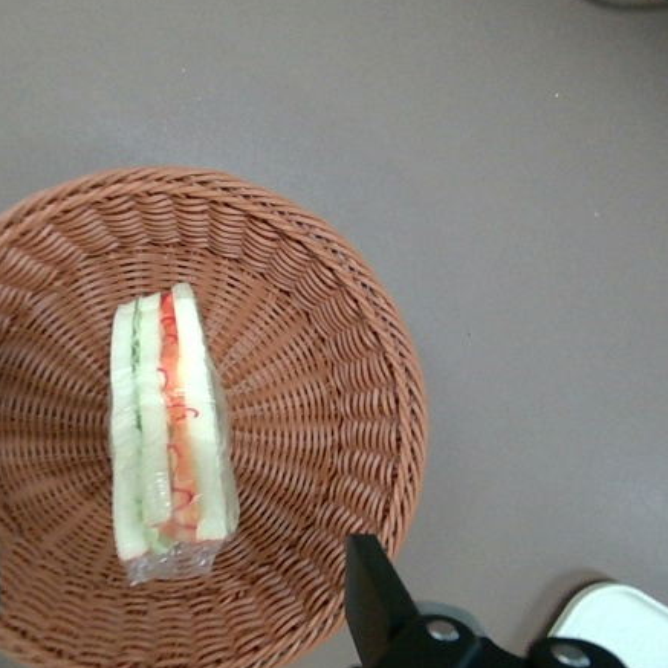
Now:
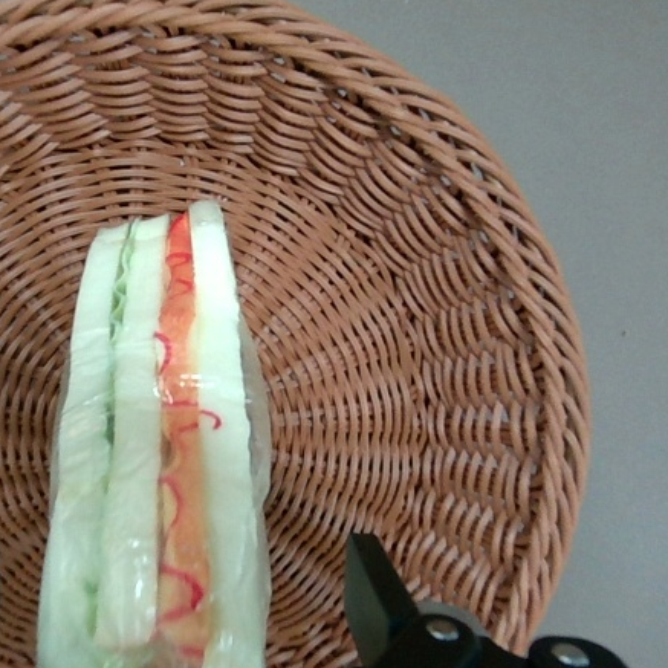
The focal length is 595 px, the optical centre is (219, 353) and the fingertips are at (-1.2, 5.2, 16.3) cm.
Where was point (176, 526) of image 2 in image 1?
[178, 468]
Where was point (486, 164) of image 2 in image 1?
[345, 251]
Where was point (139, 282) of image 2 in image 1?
[146, 337]
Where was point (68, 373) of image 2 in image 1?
[110, 395]
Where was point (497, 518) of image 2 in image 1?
[382, 461]
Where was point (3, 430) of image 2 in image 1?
[68, 435]
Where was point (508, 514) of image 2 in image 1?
[387, 457]
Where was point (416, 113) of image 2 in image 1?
[300, 225]
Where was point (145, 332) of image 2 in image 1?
[153, 368]
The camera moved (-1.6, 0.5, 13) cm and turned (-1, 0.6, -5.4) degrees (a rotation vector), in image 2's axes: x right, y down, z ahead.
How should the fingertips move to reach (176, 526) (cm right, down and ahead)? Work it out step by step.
Same point in image 1: (178, 468)
Lens distortion: small
Corrected for the turn = (178, 468) rotated by (1, -0.6, 5.4) degrees = (162, 453)
Disparity in y = 453 - 526 = -73 px
Pixels from centre = 453 - 353 = 100 px
Depth = (focal length × move down - pixels from centre × move ahead) / disparity = (595 × 0.5 - 100 × 13) / (-73) = (297.5 - 1300) / (-73) = -1002.5 / (-73) = 13.7 cm
Right of the camera = (x - centre x) × depth / focal length = (176 - 219) × 13.7 / 595 = -1.0 cm
Down from the camera = (y - centre y) × depth / focal length = (526 - 353) × 13.7 / 595 = 4.0 cm
From the fingertips = (right, down, depth) - fingertips = (-1.0, 4.0, 13.7) - (-1.2, 5.2, 16.3) = (0.2, -1.2, -2.6) cm
Between the fingers? maybe
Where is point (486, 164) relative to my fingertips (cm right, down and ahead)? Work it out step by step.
Same point in image 1: (345, 251)
Lens distortion: small
Corrected for the turn = (345, 251) rotated by (1, -0.6, 5.4) degrees = (348, 253)
Disparity in x = 348 - 486 = -138 px
Pixels from centre = 348 - 219 = 129 px
Depth = (focal length × move right - pixels from centre × move ahead) / disparity = (595 × (-1.6) - 129 × 13) / (-138) = (-952 - 1677) / (-138) = -2629 / (-138) = 19.1 cm
Right of the camera = (x - centre x) × depth / focal length = (486 - 219) × 19.1 / 595 = 8.6 cm
Down from the camera = (y - centre y) × depth / focal length = (164 - 353) × 19.1 / 595 = -6.1 cm
From the fingertips = (right, down, depth) - fingertips = (8.6, -6.1, 19.1) - (-1.2, 5.2, 16.3) = (9.8, -11.3, 2.8) cm
Between the fingers? no
